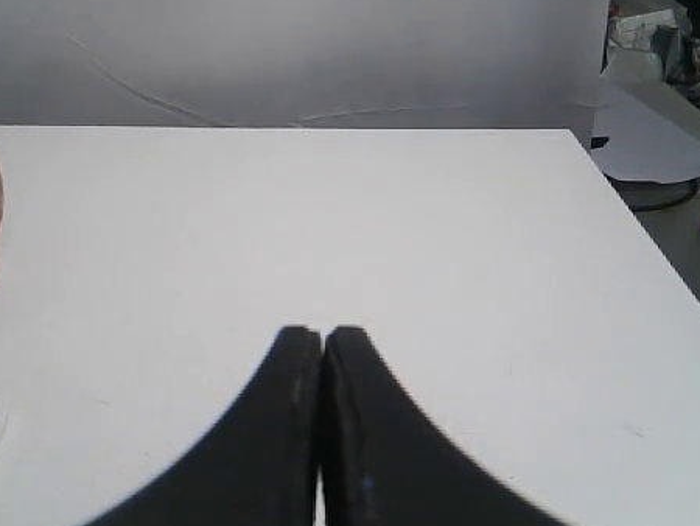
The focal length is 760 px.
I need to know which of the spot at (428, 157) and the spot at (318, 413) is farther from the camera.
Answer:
The spot at (428, 157) is the farther one.
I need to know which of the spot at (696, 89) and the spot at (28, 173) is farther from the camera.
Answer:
The spot at (696, 89) is the farther one.
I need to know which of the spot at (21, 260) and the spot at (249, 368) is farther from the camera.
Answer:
The spot at (21, 260) is the farther one.
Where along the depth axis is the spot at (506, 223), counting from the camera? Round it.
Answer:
22 in.
